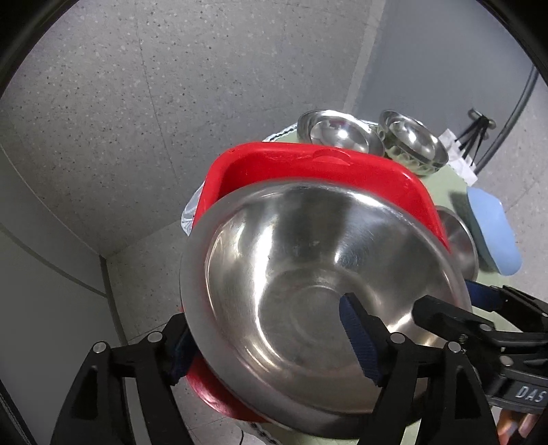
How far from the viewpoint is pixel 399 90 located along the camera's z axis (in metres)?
0.731

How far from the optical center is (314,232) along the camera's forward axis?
178 millimetres

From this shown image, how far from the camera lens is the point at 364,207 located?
0.556 feet

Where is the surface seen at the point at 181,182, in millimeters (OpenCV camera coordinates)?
(-513, -281, 1060)

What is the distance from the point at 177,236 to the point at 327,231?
1173 mm

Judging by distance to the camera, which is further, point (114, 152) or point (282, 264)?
point (114, 152)

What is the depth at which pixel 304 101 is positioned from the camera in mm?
1054

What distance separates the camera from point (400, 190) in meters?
0.231

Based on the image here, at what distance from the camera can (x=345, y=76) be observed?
0.972 meters

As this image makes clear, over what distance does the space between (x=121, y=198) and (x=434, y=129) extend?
5.059ft

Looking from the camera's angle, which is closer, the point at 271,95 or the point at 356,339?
the point at 356,339

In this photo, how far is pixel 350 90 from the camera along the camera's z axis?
3.263ft

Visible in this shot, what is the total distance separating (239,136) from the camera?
1036mm

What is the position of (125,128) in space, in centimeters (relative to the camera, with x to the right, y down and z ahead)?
(-57.6, -40.6, 59.2)

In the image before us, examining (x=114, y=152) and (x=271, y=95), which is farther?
(x=271, y=95)

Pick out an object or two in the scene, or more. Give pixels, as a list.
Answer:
- large steel bowl (318, 291)
- red tray (308, 164)

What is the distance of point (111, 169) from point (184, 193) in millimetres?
494

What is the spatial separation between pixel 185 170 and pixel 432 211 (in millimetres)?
1088
